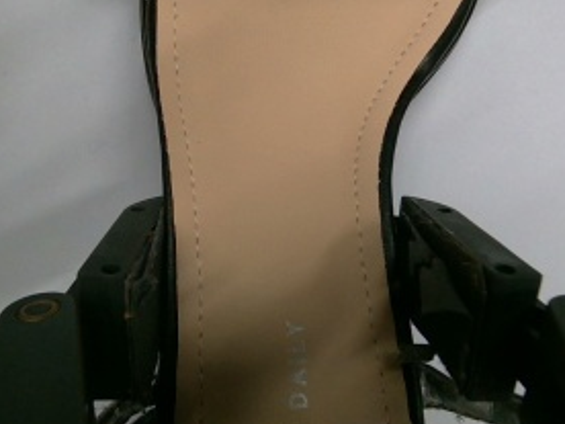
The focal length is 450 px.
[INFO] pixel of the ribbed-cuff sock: Not in this picture.
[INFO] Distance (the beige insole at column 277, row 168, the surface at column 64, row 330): 1.9 inches.
